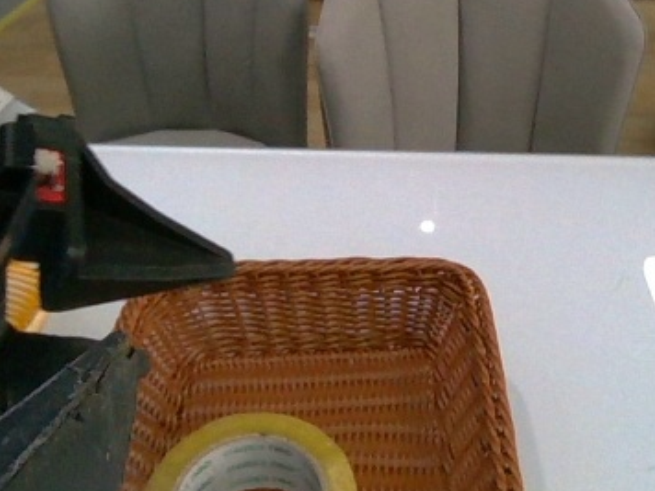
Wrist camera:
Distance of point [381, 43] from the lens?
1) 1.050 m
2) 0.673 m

1

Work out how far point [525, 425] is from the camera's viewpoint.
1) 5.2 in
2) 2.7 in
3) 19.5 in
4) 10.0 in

3

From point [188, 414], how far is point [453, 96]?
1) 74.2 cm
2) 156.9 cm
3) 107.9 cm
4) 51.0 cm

1

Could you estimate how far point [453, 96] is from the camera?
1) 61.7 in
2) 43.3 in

2

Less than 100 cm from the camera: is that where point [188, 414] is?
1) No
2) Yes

2

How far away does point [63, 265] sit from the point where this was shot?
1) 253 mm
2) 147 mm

1

